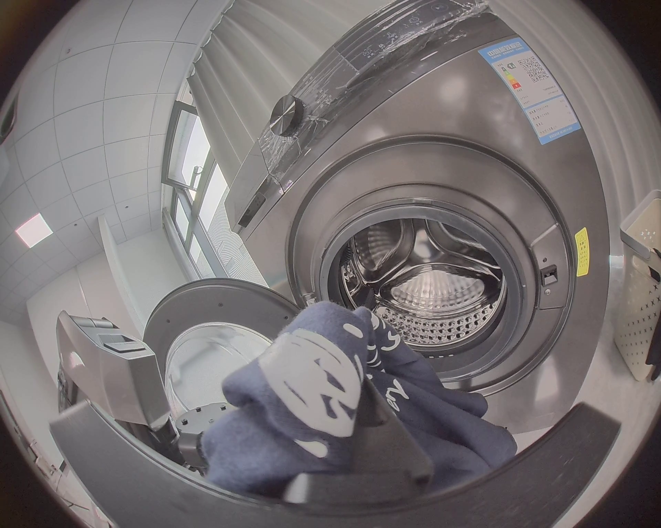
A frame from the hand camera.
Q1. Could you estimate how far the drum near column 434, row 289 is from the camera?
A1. 500 mm

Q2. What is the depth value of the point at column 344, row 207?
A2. 238 mm

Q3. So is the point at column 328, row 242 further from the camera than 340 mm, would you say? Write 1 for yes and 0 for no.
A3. 0

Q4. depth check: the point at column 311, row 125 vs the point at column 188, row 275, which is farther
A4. the point at column 188, row 275

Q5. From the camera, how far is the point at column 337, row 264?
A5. 311 mm

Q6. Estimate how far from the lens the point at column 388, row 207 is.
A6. 202 mm

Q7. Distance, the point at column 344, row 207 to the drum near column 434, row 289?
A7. 426 mm

